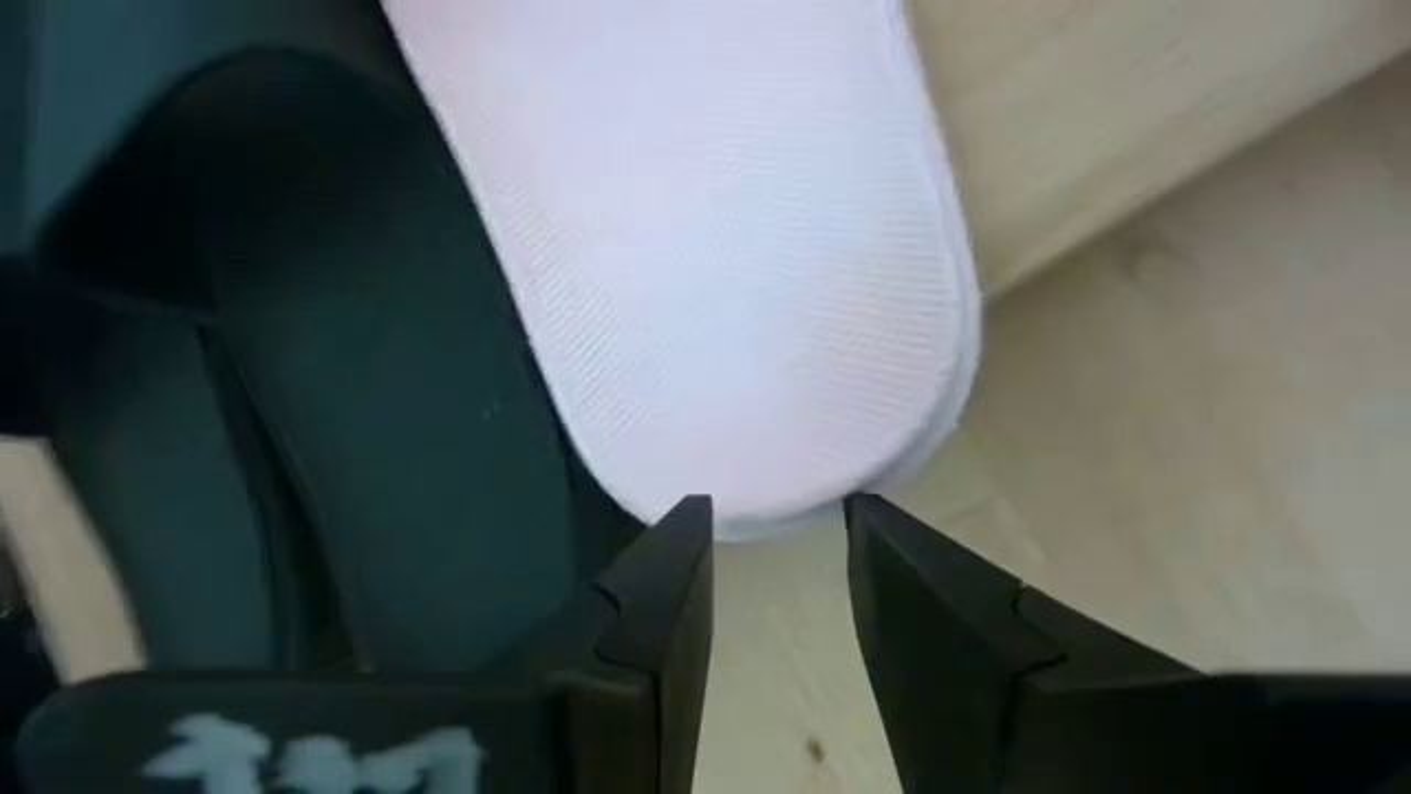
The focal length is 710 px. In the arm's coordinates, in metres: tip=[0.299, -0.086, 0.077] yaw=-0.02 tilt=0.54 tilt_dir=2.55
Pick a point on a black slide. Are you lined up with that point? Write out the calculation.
Black slide: at (334, 398)
Where the gripper would land: (784, 516)
Offset right in the image ≈ -0.116 m
Offset up in the image ≈ 0.014 m
Image right, in the arm's axes = (cos(yaw), sin(yaw)) = (cos(-0.02), sin(-0.02)) = (1.000, -0.020)
Image up, in the arm's axes = (-sin(yaw), cos(yaw)) = (0.020, 1.000)
Move = offset right × image right + offset up × image up = -0.116 × (1.000, -0.020) + 0.014 × (0.020, 1.000) = (-0.116, 0.016) m
New position = tip + move = (0.299, -0.086) + (-0.116, 0.016) = (0.183, -0.070) m
Length of the move = √((-0.116)² + 0.016²) = 0.117 m
Lined up (within 0.02 m)? 0.117 ≥ 0.02, so no
